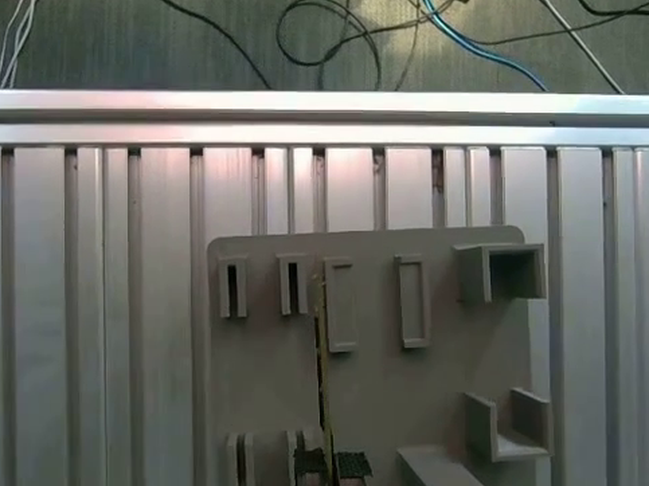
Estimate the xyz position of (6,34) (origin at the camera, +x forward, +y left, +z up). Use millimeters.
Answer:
(1135, 693, 456)

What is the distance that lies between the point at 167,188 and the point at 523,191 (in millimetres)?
236

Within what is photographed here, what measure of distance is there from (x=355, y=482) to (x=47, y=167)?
291 mm

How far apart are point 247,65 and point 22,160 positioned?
3.042 feet

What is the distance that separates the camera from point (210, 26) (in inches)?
46.76

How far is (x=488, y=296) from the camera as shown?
310 mm

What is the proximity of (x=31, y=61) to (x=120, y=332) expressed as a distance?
1.054m

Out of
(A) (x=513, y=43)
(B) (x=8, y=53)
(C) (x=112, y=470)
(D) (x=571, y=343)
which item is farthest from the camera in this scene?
(A) (x=513, y=43)

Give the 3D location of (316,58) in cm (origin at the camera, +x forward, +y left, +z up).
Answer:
(121.0, 1.9, 41.2)

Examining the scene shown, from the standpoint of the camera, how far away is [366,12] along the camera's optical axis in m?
1.232

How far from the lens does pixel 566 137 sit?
37.2cm

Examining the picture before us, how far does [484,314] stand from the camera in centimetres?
35.0

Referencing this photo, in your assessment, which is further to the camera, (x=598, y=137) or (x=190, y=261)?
(x=598, y=137)

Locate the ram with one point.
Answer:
(321,357)

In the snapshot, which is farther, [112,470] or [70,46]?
[70,46]

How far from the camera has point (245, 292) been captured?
311 mm

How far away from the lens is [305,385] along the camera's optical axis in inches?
13.11

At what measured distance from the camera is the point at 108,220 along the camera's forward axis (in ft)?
1.094
